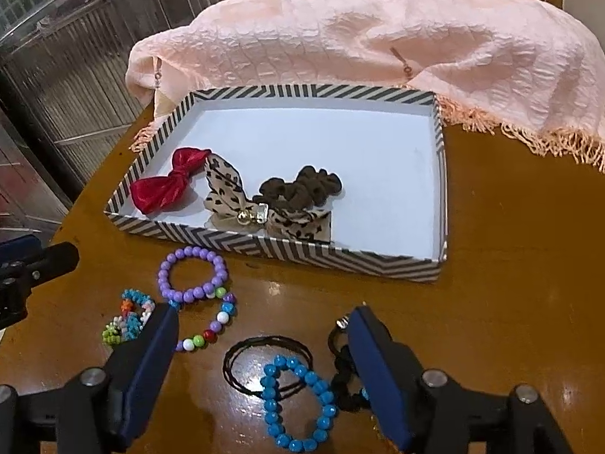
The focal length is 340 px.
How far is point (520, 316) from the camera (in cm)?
19.8
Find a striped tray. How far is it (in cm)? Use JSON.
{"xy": [379, 137], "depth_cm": 35.3}
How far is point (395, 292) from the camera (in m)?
0.24
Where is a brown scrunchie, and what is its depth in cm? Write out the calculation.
Pixel: (313, 187)
Edges: (264, 203), (338, 177)
Size in the image = sqrt((338 - 264)^2 + (203 - 177)^2) = 78 px
Physical size ≈ 7.5 cm
Depth = focal length * physical size / size in the image = 340 * 7.5 / 78 = 32.7 cm
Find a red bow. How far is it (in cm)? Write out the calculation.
Pixel: (158, 191)
Edges: (135, 205), (210, 150)
Size in the image = sqrt((210 - 135)^2 + (205 - 150)^2) = 93 px
Physical size ≈ 10.4 cm
Depth = focal length * physical size / size in the image = 340 * 10.4 / 93 = 38.0 cm
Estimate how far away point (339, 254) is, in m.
0.24
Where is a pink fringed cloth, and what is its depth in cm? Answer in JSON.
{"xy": [337, 13], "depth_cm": 38.0}
